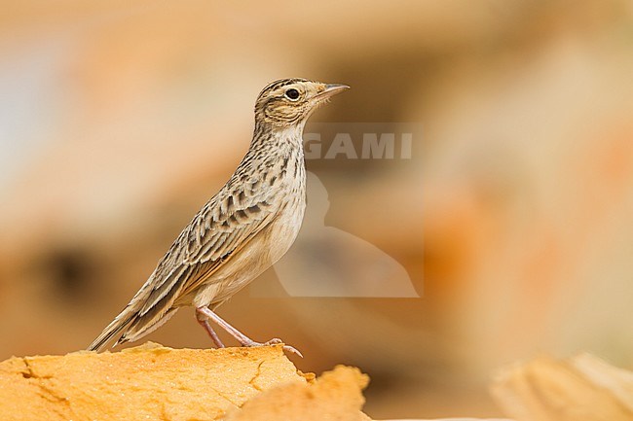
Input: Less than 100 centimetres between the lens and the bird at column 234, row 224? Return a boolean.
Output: true
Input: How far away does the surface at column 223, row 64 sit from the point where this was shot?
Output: approx. 57.7 centimetres
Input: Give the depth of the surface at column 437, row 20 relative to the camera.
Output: approx. 59.0 centimetres
